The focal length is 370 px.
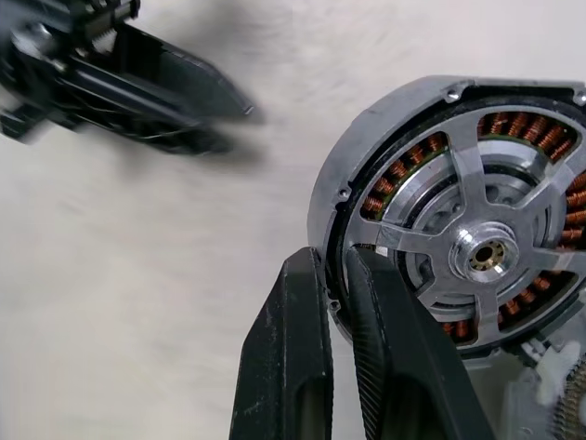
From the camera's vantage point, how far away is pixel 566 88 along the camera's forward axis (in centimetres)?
8.4

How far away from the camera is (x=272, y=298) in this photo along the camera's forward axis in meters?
0.072

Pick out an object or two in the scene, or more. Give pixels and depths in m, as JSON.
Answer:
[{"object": "spoked rotor", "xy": [465, 243], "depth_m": 0.094}, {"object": "motor housing", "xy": [385, 135], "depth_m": 0.084}]

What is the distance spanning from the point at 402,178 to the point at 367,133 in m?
0.014

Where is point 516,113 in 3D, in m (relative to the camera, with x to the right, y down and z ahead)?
(0.054, -0.026, 0.089)

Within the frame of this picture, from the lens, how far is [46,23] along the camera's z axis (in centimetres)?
12.7

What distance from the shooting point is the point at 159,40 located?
157 millimetres

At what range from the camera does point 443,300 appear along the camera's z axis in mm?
103

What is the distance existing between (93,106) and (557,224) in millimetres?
161

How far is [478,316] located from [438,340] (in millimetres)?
50

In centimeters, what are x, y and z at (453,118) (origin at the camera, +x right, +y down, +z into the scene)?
(3.7, -2.3, 8.4)

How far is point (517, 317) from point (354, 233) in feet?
0.203

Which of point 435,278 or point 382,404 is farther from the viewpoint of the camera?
point 435,278

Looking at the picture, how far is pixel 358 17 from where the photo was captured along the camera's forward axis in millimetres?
181

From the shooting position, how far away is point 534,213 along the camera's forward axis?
9.5 centimetres

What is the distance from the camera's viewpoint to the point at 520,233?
0.098m

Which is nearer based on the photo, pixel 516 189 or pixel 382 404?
pixel 382 404
